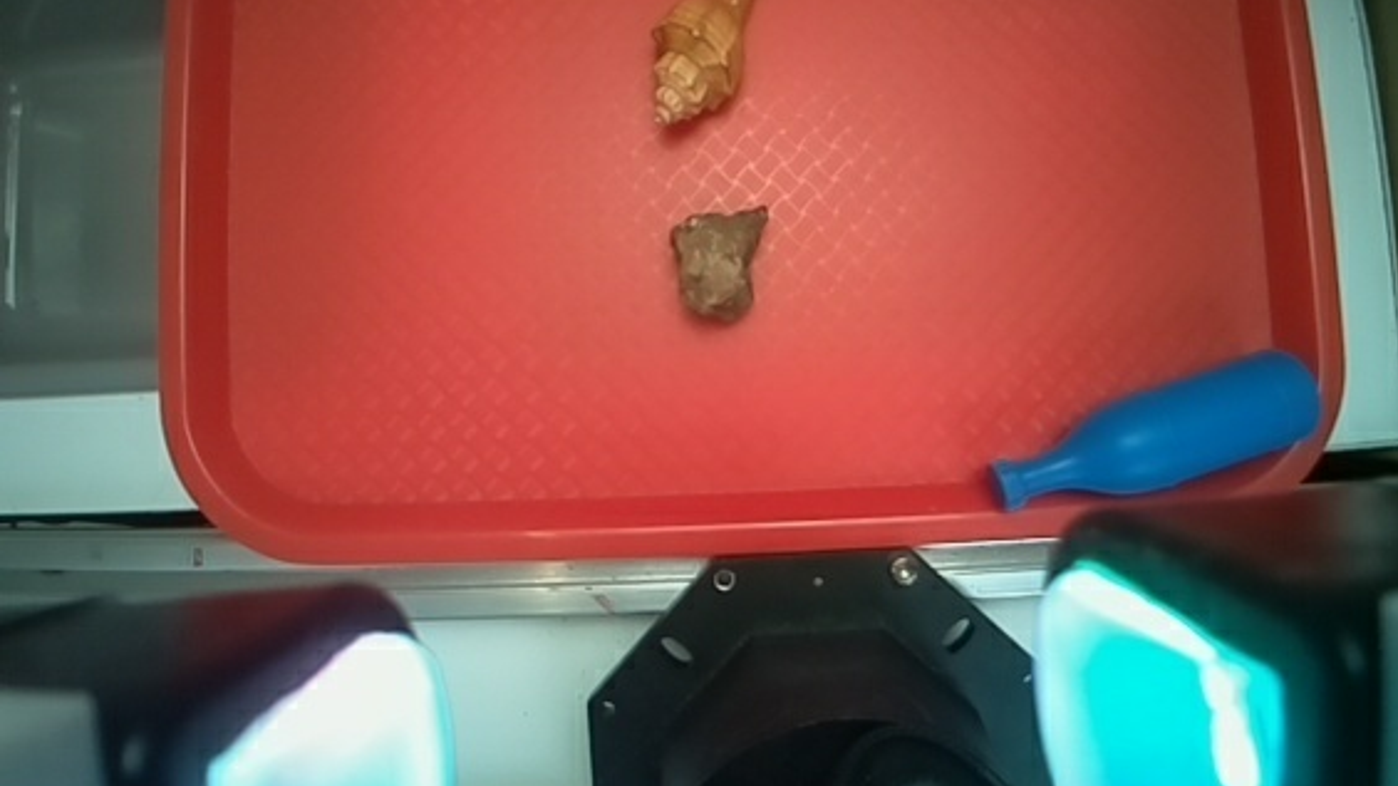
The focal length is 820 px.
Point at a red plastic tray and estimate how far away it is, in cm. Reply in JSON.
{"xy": [447, 482], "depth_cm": 27.9}
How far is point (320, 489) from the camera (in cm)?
27.8
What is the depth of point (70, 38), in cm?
29.3
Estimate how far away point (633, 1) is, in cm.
29.1
